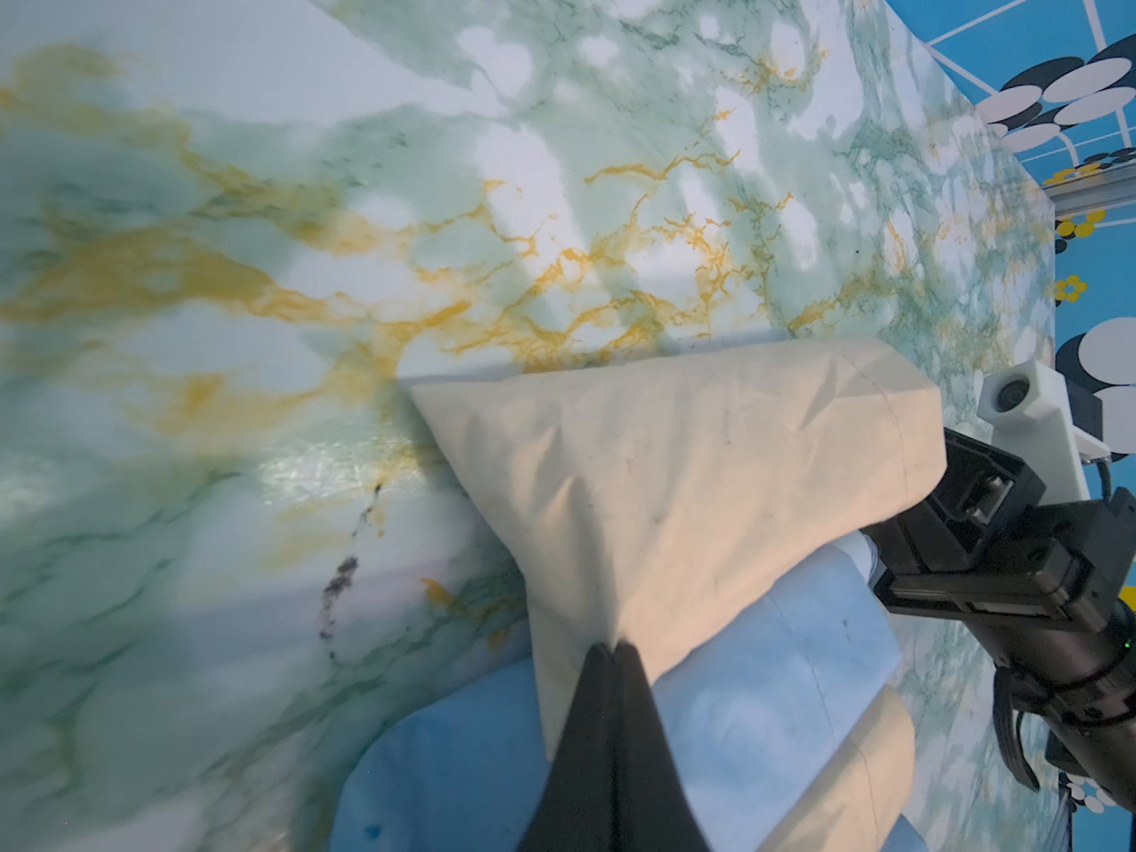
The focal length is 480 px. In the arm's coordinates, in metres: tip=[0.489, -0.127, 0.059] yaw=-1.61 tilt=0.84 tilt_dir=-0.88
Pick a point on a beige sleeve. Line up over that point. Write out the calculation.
Beige sleeve: pixel (846, 811)
Where the gripper would land: (503, 612)
Gap right in the image: about 0.097 m
Gap up in the image: about -0.068 m
Image right, in the arm's axes = (cos(yaw), sin(yaw)) = (cos(-1.61), sin(-1.61)) = (-0.039, -0.999)
Image up, in the arm's axes = (-sin(yaw), cos(yaw)) = (0.999, -0.039)
Move = gap right * image right + gap up * image up = 0.097 * (-0.039, -0.999) + (-0.068) * (0.999, -0.039) = (-0.072, -0.094) m
Target = tip + move = (0.489, -0.127) + (-0.072, -0.094) = (0.417, -0.221) m
Length of the move = sqrt((-0.072)^2 + (-0.094)^2) = 0.118 m
Lined up already (within 0.02 m)? 0.118 >= 0.02, so no
